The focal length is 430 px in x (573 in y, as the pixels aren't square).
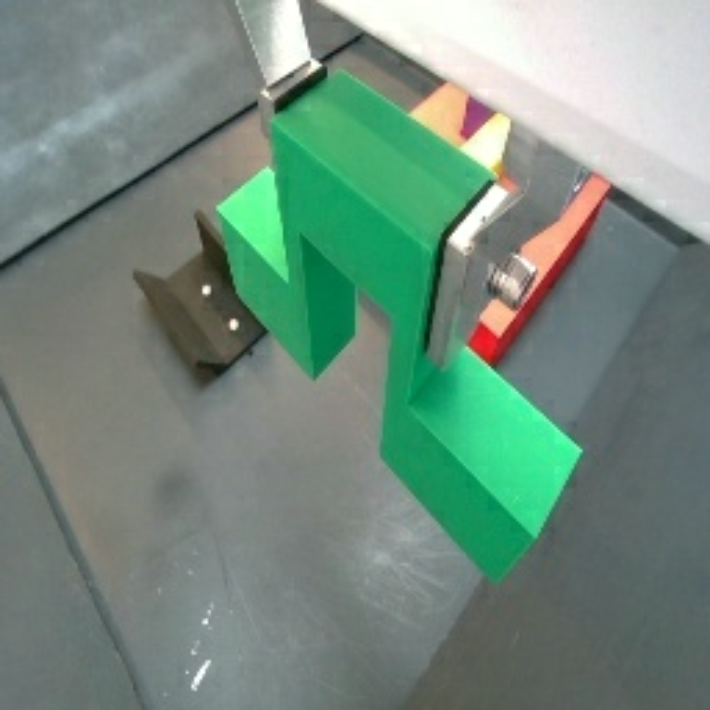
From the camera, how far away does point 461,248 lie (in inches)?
4.12

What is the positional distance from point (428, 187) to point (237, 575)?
31.2 centimetres

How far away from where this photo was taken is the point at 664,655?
23.3 cm

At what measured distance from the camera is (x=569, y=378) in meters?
0.439

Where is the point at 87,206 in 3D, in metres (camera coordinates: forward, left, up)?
(0.541, 0.327, 0.140)

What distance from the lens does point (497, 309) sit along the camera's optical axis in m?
0.410

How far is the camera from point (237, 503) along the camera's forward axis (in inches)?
14.98

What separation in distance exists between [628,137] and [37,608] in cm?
40.3

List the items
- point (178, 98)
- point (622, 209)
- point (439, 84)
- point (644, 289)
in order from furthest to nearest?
point (439, 84) > point (178, 98) > point (622, 209) > point (644, 289)

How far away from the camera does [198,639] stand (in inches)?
13.09

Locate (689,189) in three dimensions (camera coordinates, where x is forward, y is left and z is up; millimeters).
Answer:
(60, -48, 17)

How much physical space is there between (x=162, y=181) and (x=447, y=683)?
54.0 centimetres

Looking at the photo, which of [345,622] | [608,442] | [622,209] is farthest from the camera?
[622,209]

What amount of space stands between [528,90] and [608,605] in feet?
0.931

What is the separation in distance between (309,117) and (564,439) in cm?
11.6

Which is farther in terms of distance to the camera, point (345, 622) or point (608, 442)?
point (608, 442)

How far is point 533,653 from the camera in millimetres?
276

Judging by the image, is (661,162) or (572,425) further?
(572,425)

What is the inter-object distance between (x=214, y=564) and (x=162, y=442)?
0.347 ft

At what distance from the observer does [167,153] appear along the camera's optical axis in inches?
23.00

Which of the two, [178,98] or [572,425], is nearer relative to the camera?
[572,425]

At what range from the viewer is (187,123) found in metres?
0.594

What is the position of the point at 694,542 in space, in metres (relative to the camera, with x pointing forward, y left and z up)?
(0.266, -0.216, -0.087)
